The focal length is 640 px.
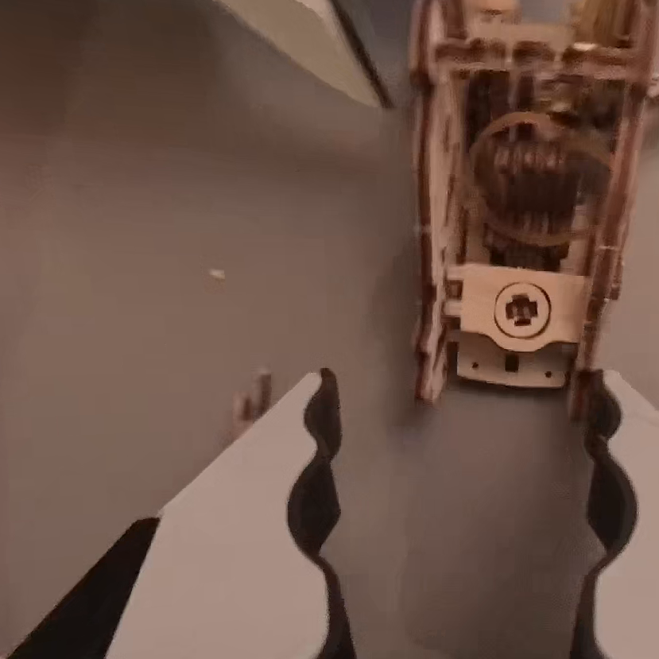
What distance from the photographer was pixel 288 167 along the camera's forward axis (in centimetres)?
19.1

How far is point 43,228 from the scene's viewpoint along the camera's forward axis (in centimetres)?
20.9

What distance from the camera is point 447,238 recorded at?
0.465 ft

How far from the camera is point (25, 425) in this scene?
0.193 meters

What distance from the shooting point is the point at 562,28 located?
126 mm

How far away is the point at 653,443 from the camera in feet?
0.311

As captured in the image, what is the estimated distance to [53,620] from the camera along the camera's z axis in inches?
3.10

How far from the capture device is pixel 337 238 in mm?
181

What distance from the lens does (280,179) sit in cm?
19.1
